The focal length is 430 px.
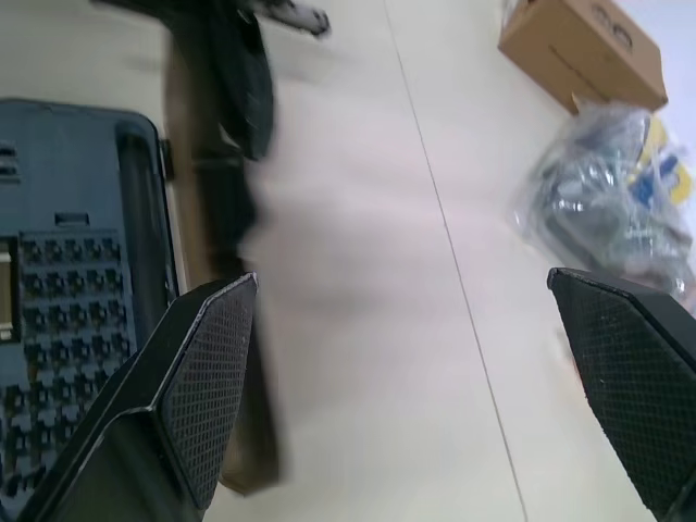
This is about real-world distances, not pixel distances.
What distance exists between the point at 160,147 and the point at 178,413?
0.757 ft

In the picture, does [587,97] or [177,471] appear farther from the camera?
[587,97]

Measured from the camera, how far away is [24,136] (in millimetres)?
220

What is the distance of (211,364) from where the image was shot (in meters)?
0.073

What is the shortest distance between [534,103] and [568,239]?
223mm

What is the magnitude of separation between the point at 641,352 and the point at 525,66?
0.566 metres

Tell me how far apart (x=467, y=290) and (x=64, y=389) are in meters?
0.286

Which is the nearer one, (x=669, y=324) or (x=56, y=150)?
(x=669, y=324)

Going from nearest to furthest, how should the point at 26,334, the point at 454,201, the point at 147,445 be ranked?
the point at 147,445
the point at 26,334
the point at 454,201

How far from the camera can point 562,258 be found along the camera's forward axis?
0.436 meters

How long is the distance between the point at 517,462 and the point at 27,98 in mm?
392

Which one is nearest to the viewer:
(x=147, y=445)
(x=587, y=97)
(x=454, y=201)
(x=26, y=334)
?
(x=147, y=445)

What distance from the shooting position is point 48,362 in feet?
0.618

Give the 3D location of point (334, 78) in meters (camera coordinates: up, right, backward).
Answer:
(0.158, -0.009, -0.378)

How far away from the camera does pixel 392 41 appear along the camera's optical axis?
0.451m

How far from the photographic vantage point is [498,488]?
29.6 cm

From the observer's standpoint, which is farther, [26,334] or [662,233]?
[662,233]

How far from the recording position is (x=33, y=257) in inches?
7.92

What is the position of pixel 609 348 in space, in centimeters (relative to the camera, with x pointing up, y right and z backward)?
(-1.7, 4.9, -7.9)

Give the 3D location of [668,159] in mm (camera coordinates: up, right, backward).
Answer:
(108, 349, -462)

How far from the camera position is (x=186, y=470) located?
0.209 ft

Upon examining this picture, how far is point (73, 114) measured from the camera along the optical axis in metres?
0.237

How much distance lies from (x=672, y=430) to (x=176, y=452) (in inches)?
2.86
